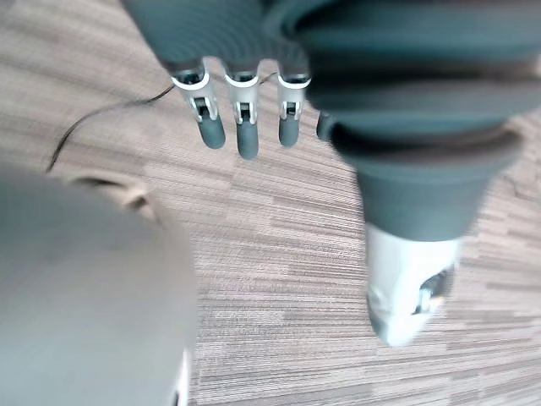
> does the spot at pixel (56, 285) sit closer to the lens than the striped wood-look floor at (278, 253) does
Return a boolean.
True
